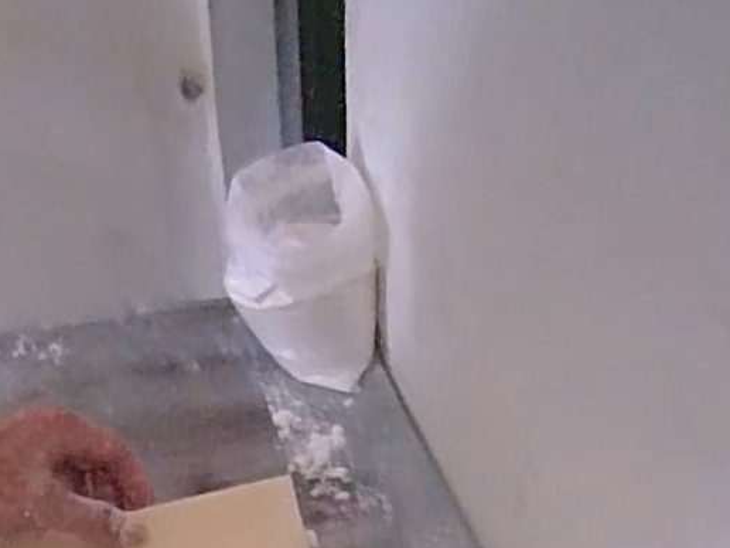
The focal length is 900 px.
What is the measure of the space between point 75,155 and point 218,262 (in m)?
0.307

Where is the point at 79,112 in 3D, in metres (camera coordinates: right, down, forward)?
(-0.464, -0.263, 1.494)

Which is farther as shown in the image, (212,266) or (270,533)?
(212,266)

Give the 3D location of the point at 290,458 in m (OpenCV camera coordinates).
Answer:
(-0.050, 0.125, 0.615)

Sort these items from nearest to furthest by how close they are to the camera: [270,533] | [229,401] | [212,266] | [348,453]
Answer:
[270,533] → [348,453] → [229,401] → [212,266]

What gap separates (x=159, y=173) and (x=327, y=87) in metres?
0.532

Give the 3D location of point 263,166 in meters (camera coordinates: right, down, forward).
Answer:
(-0.076, -0.081, 0.681)

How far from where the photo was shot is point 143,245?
1.584 meters

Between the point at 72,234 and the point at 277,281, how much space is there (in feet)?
3.633

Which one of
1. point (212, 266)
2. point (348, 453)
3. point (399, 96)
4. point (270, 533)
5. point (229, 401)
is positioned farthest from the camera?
point (212, 266)

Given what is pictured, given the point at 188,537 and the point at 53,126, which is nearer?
the point at 188,537

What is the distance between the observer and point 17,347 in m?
0.697

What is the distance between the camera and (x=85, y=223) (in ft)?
5.305

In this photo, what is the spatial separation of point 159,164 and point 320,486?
993 mm

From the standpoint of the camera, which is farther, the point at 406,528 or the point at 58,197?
the point at 58,197

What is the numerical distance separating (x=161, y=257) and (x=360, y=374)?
0.945 meters

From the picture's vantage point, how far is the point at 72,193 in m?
1.593

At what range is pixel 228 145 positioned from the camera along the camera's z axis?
54.53 inches

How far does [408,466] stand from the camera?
588mm

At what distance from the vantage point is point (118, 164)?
1.516 metres

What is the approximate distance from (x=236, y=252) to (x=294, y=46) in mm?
375

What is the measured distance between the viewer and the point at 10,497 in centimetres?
46.4

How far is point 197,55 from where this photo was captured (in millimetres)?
1287
